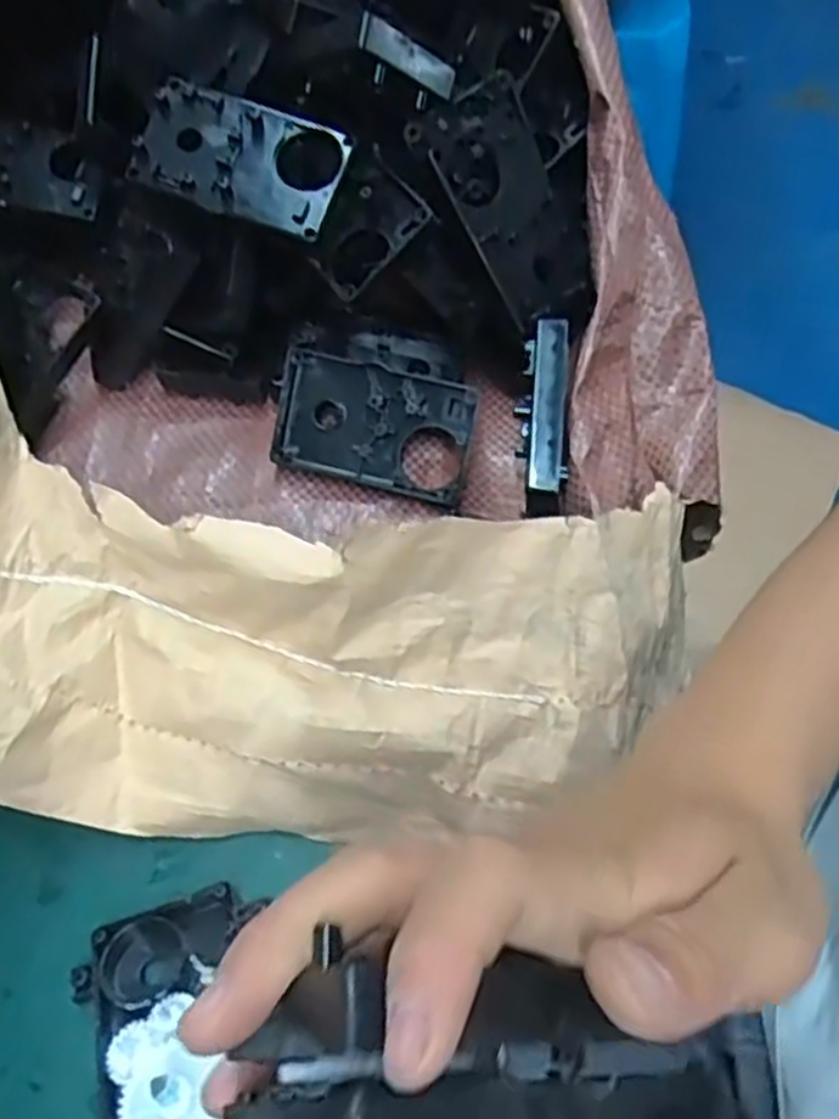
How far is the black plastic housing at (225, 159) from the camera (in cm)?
42.3
